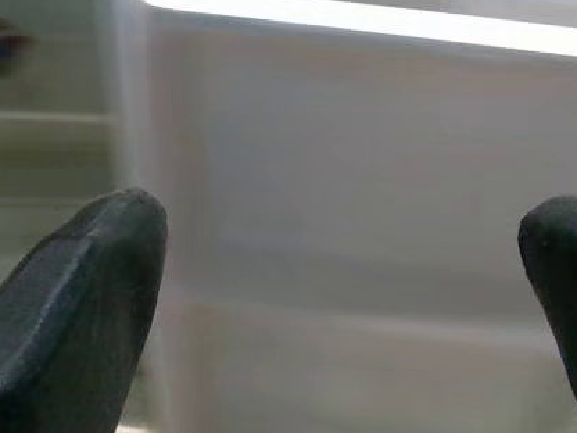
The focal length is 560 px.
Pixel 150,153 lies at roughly 33.0 cm from the camera.
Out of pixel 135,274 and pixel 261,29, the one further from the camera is pixel 261,29.
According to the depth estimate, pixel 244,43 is 28.4 cm from the camera.
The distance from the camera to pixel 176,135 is 32.2 cm.
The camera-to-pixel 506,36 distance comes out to 26.0 cm.
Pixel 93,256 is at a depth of 7.2 cm.
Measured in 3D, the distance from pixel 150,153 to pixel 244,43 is 9.1 cm.
